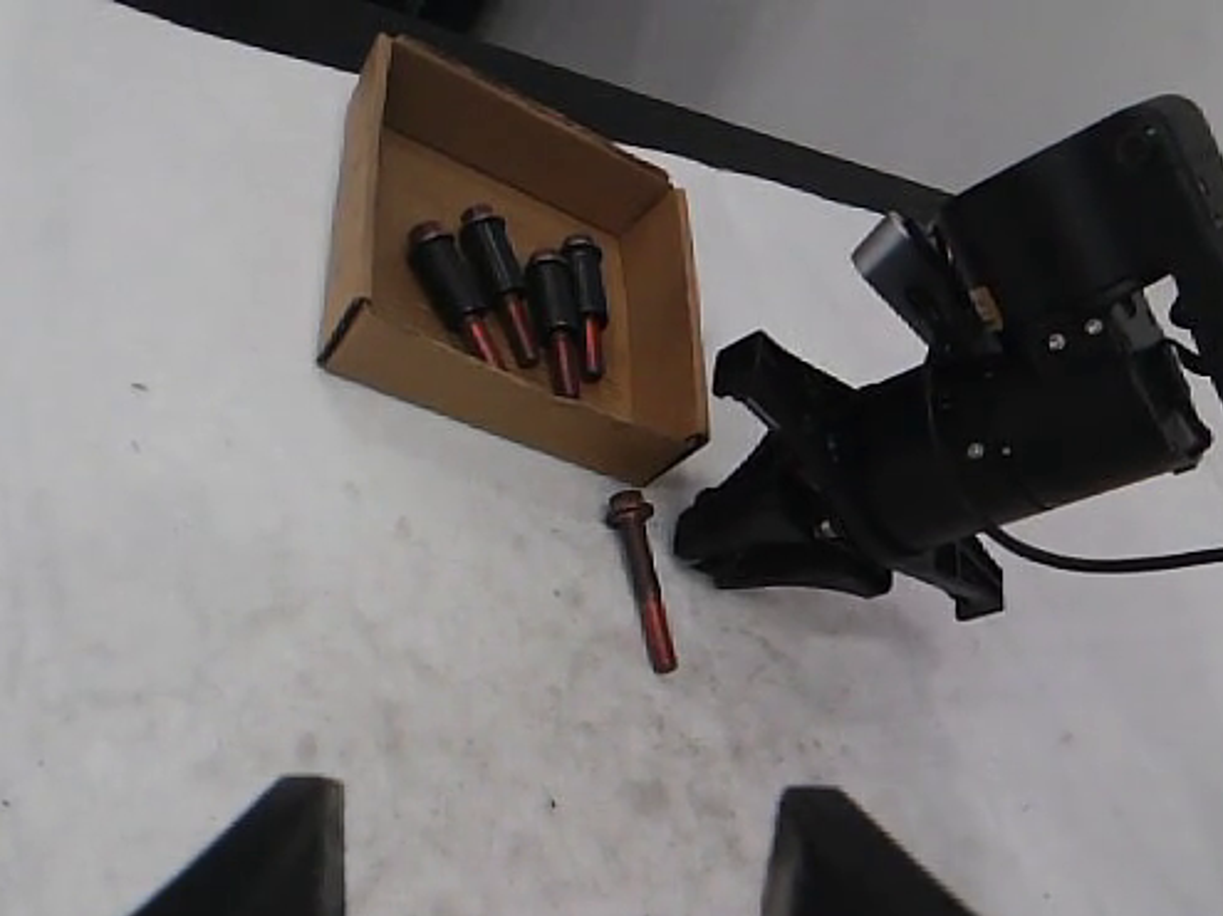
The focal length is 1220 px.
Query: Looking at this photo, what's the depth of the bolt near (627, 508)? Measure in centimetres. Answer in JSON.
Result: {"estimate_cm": 47.9}
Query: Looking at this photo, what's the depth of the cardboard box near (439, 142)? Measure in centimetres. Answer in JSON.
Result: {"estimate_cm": 54.5}
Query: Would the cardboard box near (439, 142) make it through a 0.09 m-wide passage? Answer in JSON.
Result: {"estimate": false}
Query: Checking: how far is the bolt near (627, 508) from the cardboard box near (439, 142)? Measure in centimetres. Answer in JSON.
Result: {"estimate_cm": 19.4}
